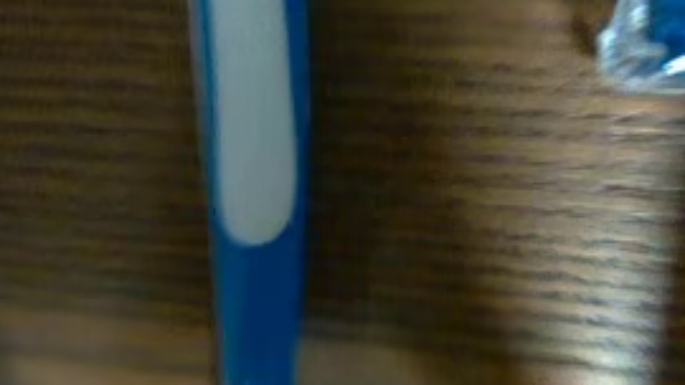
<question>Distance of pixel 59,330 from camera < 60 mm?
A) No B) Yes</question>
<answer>A</answer>
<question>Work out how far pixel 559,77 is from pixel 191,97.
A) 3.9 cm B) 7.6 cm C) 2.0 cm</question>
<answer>A</answer>
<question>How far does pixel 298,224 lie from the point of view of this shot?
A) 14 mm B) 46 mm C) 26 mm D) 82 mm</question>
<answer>D</answer>
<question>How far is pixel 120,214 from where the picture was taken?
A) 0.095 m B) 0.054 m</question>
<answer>A</answer>
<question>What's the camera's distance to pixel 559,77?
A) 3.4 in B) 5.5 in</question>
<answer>A</answer>
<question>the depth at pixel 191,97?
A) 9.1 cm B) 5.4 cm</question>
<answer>A</answer>
